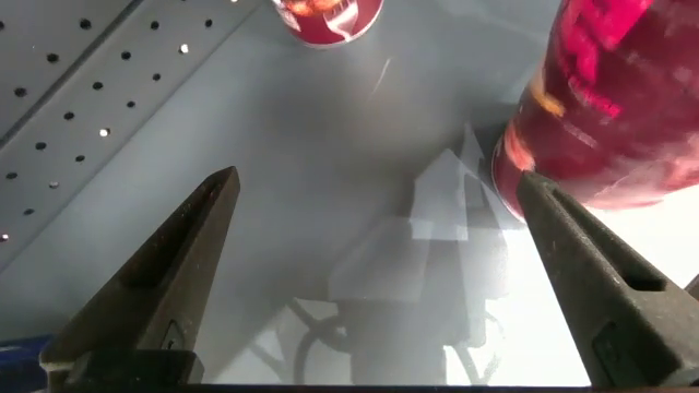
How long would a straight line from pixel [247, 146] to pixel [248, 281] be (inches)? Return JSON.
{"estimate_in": 2.9}
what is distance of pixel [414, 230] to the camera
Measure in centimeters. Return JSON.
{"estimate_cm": 17.1}
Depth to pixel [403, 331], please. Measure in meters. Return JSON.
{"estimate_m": 0.162}
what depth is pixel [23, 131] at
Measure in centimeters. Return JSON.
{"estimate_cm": 18.2}
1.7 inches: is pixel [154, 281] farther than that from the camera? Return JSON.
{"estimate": true}
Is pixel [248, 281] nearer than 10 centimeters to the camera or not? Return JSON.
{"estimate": false}
